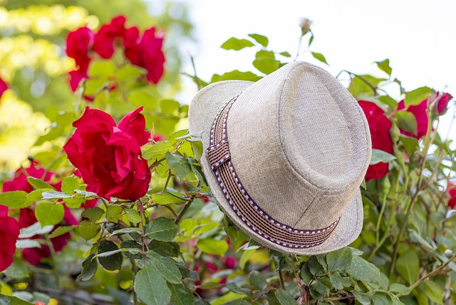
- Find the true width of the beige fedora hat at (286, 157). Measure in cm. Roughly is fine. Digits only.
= 22
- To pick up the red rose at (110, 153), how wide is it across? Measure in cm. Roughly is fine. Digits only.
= 9
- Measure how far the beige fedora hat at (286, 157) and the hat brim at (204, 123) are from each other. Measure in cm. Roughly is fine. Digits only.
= 16
